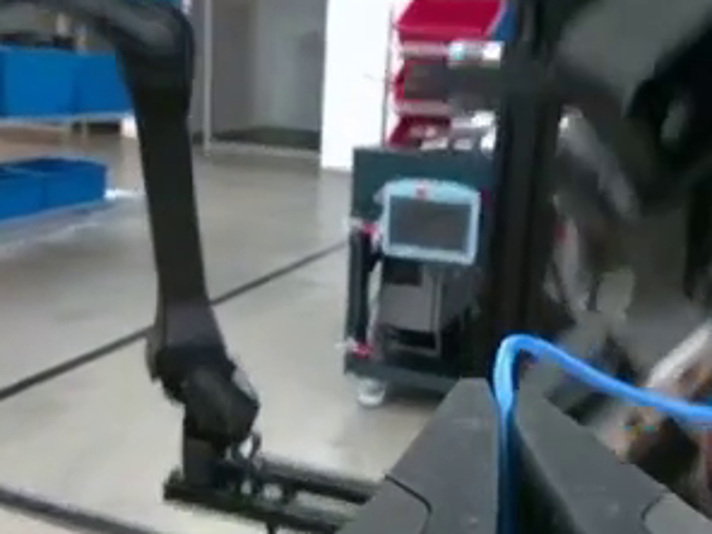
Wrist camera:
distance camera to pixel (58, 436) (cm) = 242
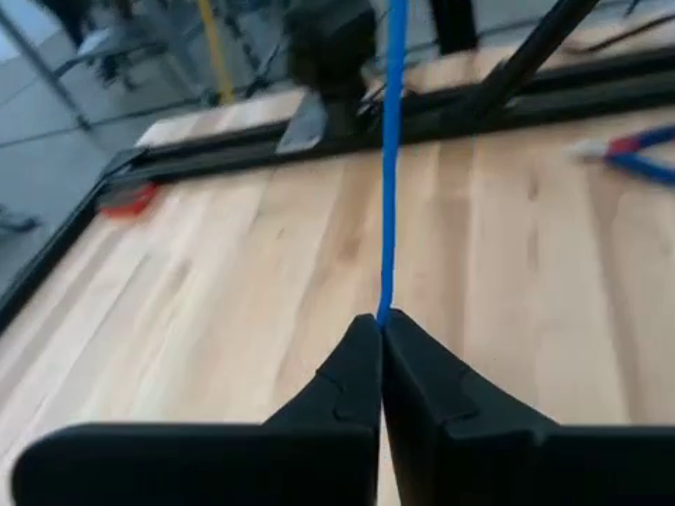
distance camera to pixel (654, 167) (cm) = 33
